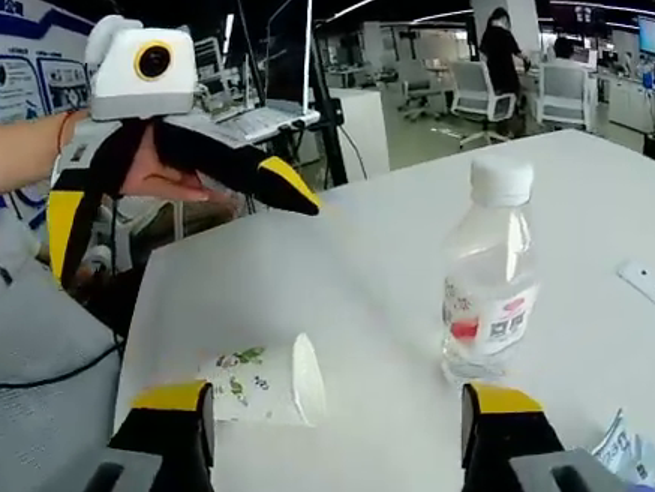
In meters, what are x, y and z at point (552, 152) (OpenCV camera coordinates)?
(0.535, -0.223, 0.590)

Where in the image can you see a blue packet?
(651,488)

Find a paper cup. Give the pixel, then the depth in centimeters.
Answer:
[263, 383], 19.6 centimeters

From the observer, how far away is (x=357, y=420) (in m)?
0.21

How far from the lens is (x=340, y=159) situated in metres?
0.71

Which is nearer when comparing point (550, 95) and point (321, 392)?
point (321, 392)

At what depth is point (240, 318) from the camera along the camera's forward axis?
0.34 metres

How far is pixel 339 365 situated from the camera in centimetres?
26.4

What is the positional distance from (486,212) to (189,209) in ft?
4.53

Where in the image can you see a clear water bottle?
[490,288]

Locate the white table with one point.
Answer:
[328, 300]

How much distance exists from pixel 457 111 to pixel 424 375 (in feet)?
10.17

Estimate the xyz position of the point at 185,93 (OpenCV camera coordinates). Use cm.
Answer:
(-10.1, -10.8, 18.9)

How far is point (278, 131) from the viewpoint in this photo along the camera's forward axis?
47.6cm

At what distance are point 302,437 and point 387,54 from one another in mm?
5348

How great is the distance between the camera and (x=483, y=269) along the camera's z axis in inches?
5.93

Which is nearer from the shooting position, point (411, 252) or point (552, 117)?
point (411, 252)

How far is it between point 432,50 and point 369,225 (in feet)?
16.78

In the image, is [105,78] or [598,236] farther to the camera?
[598,236]

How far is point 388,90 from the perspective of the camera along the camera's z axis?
448.9 centimetres

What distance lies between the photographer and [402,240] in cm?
40.5
